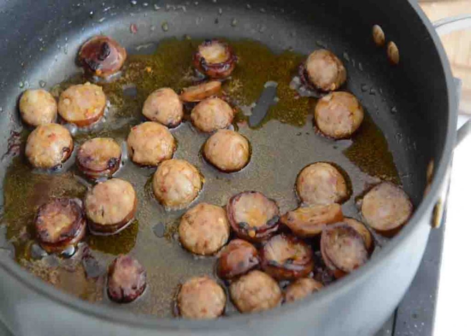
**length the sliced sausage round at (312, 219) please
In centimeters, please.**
3.1 cm

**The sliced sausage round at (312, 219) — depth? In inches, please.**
20.6 in

